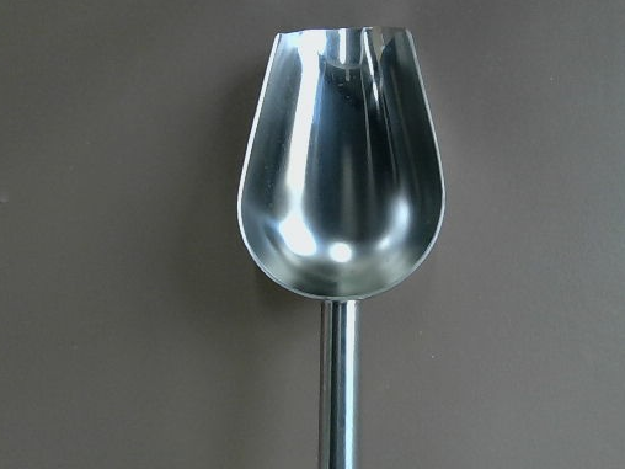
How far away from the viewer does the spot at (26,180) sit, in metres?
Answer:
I'd estimate 0.338 metres.
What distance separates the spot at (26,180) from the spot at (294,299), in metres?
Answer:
Roughly 0.172 metres.
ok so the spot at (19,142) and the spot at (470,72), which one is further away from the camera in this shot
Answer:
I'd go with the spot at (19,142).
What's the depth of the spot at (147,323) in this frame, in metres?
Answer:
Looks like 0.323 metres.
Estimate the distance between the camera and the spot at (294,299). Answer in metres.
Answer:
Roughly 0.309 metres from the viewpoint.
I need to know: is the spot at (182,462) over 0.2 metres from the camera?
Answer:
Yes.
